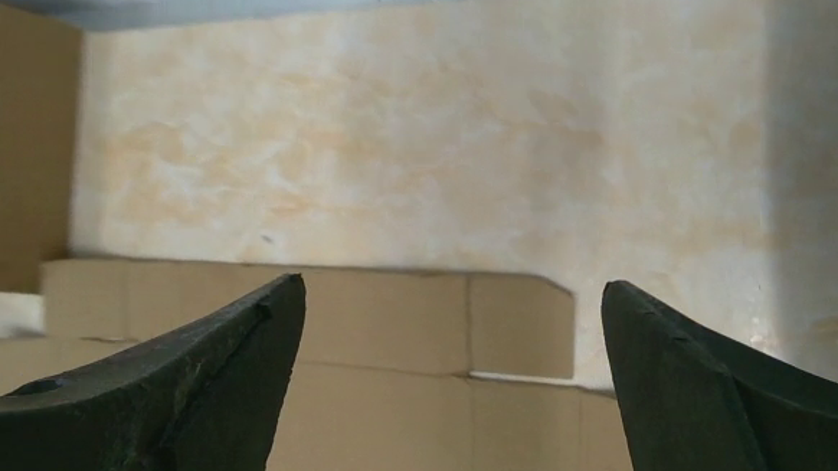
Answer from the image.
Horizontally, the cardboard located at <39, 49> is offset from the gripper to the left.
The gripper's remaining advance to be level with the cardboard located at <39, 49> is 250 millimetres.
